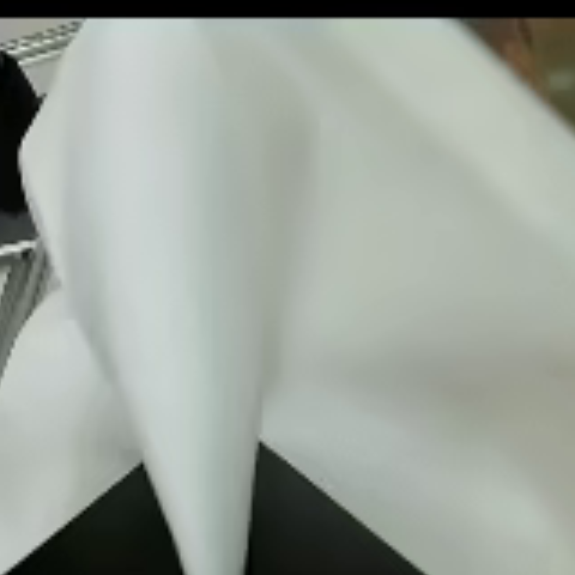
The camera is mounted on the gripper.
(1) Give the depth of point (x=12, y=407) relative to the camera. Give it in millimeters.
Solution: 494mm
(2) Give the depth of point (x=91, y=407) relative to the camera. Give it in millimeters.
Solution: 475mm
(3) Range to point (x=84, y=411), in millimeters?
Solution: 475mm
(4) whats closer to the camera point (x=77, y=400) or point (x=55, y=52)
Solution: Point (x=77, y=400)
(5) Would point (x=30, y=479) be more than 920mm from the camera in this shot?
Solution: Nope
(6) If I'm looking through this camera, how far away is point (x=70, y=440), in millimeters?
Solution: 465mm
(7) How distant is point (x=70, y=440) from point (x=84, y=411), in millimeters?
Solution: 19mm
